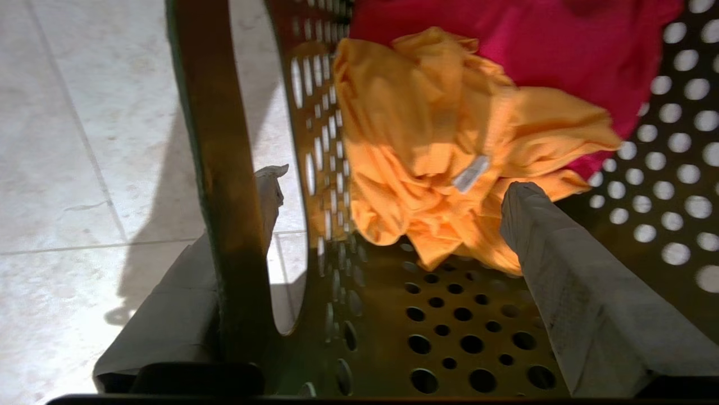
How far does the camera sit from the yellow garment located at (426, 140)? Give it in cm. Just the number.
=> 24.9
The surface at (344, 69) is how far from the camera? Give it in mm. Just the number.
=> 246
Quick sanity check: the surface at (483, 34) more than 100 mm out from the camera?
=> yes
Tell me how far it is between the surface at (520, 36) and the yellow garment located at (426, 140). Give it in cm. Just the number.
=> 9.8
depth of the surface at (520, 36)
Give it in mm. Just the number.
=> 250
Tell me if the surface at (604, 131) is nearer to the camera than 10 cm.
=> no
